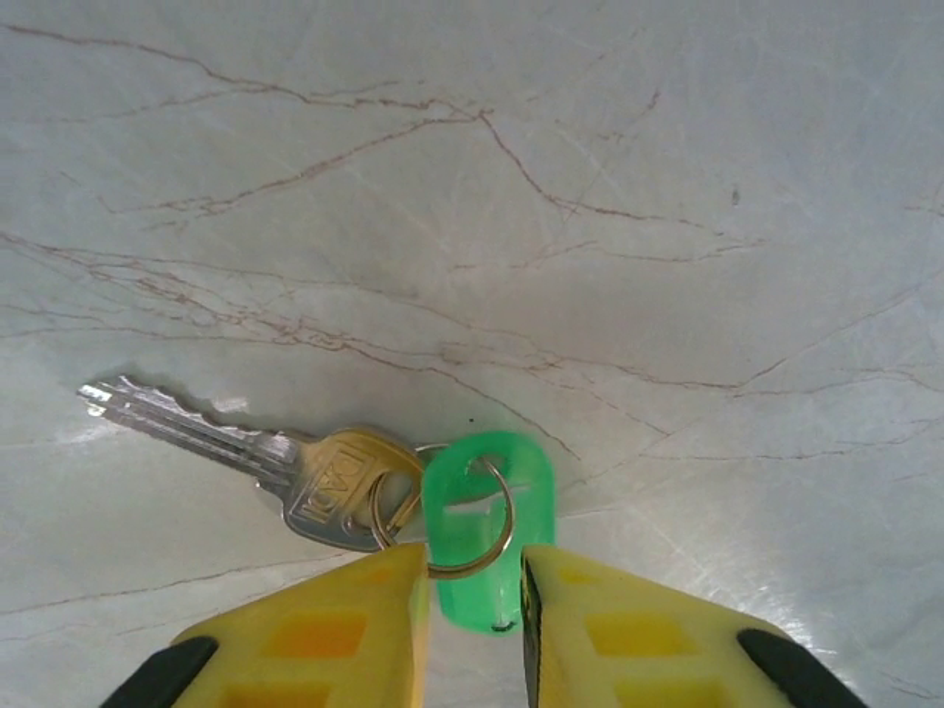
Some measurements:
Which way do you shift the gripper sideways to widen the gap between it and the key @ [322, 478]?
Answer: right
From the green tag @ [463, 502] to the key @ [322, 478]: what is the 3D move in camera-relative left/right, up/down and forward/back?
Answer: left 0.9 in, up 0.2 in and back 0.1 in
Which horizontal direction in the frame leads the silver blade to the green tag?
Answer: right
